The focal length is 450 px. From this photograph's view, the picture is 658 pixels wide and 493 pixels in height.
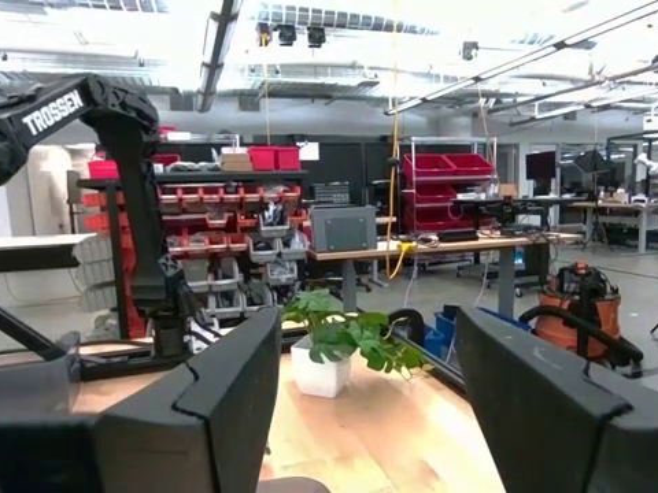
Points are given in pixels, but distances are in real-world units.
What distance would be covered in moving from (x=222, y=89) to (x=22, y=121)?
4.728 meters

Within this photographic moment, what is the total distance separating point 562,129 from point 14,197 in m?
6.031

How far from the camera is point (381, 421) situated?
515 mm

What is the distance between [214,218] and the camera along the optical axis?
7.628ft

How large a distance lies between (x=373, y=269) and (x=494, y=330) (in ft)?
13.083

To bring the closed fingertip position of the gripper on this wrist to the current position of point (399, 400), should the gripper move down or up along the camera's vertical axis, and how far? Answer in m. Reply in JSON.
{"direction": "down", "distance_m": 0.177}

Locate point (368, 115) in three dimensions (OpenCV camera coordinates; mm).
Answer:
(451, -1518, 5164)

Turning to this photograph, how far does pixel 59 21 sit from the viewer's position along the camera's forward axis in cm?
365.0

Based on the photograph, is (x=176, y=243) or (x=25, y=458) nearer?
(x=25, y=458)

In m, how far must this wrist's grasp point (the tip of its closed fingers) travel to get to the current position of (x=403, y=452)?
0.399

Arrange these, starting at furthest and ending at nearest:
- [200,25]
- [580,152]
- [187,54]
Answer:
[580,152] → [187,54] → [200,25]

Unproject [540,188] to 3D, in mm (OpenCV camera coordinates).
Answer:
(2080, -571, 4363)

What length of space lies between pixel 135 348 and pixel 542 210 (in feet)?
11.406

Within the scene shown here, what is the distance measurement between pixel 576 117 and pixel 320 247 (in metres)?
4.519

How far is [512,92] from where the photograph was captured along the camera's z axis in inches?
198.99

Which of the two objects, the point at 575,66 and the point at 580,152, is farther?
the point at 580,152

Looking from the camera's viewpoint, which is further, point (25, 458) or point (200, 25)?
point (200, 25)

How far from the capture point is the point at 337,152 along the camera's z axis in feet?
16.044

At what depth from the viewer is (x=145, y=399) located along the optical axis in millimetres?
61

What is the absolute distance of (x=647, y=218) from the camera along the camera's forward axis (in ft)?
16.644

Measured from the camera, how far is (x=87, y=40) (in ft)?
13.144

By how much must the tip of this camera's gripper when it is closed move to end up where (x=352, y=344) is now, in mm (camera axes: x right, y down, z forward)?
(18, 96, 413)

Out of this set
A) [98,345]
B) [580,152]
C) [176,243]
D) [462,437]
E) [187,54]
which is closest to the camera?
[462,437]

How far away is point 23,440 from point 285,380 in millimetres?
628

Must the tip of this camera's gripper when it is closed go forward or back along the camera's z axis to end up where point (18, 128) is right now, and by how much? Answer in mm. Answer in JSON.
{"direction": "forward", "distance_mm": 317}

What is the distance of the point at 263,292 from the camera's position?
7.954 ft

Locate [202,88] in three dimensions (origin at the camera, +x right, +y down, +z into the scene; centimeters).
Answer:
(-135.3, -168.5, 471.2)
